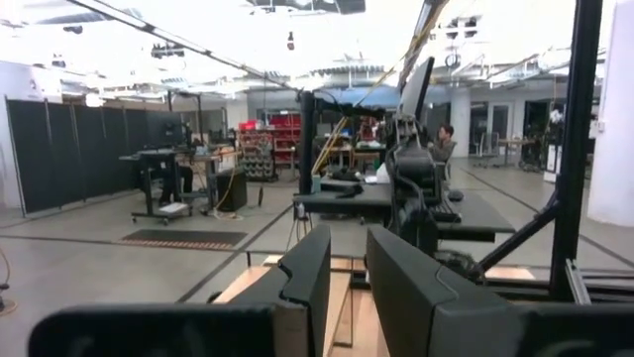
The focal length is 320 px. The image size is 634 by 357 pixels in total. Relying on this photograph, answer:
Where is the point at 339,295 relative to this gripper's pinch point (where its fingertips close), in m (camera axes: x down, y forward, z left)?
(0.162, 0.406, -0.021)

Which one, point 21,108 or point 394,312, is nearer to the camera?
point 394,312

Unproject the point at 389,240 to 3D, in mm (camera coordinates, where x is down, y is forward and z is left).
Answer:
(16, 89, -19)

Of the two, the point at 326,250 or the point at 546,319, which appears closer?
the point at 546,319

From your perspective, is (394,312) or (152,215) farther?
(152,215)

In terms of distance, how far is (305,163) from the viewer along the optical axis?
1295 millimetres

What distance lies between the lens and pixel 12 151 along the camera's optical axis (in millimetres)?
3937

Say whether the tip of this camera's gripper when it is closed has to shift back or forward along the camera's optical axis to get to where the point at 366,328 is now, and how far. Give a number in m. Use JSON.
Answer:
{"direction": "forward", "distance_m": 0.548}

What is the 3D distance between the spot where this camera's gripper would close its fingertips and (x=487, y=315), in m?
0.069

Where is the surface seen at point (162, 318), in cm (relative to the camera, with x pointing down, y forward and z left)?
(1.5, 3.5, 1.7)

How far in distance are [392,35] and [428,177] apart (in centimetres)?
484.7

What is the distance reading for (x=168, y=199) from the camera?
4451 mm

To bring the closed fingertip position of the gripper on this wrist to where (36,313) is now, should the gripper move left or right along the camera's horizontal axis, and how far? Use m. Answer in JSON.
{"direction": "left", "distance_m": 1.894}

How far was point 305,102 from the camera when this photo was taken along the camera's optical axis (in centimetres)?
124.9

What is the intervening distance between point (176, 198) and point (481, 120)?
481.3 cm

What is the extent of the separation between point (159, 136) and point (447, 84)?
4.561m

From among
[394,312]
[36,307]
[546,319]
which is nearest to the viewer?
[546,319]

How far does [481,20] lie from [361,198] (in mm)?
4843

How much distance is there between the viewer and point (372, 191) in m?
1.259

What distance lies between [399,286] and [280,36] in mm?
5360

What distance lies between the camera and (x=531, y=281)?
787 mm

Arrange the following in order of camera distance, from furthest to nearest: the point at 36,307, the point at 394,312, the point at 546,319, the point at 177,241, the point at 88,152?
the point at 88,152 > the point at 177,241 > the point at 36,307 > the point at 394,312 > the point at 546,319

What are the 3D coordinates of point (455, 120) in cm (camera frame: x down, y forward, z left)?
(-98.2, 510.4, -216.2)

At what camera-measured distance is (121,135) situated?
4.927 metres

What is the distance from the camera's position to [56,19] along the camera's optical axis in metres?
4.062

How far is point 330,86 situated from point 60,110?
382.4 cm

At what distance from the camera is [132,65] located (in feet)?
16.764
